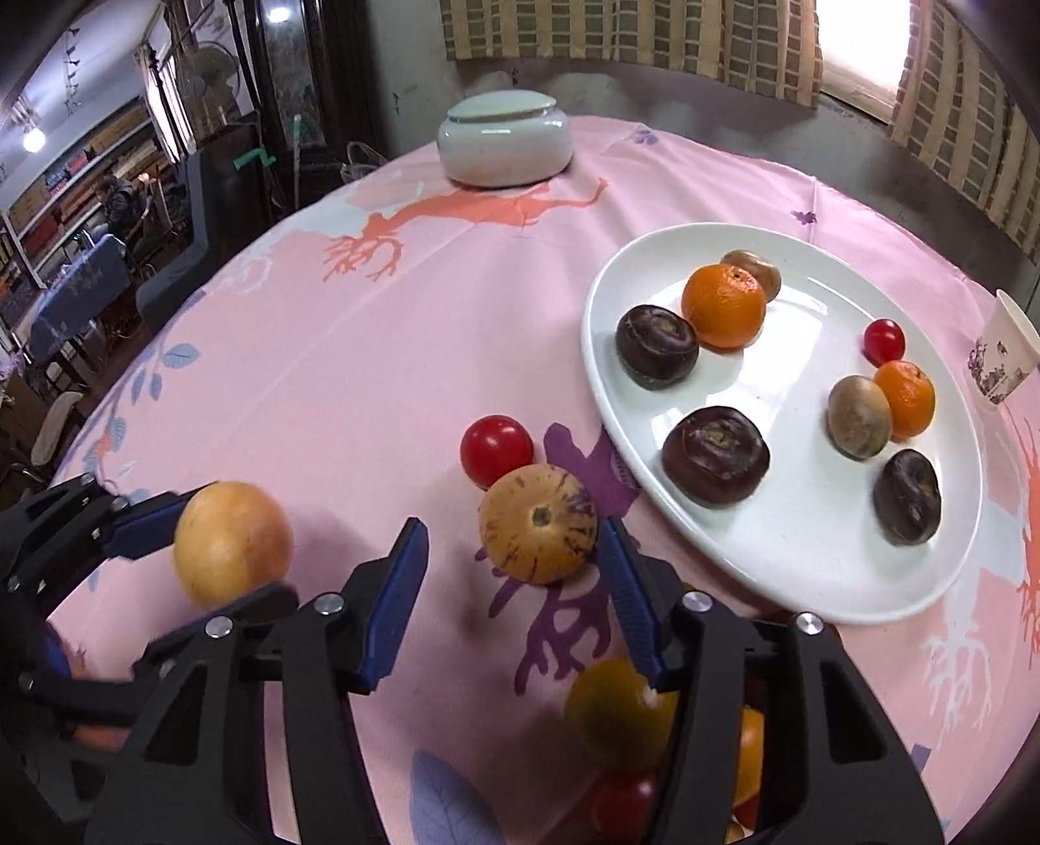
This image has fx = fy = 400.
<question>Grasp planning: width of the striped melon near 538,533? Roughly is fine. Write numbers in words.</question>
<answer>four centimetres</answer>
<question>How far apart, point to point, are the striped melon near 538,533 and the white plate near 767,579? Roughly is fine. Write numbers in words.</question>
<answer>eight centimetres</answer>
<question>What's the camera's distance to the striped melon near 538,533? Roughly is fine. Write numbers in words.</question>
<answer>twelve centimetres</answer>
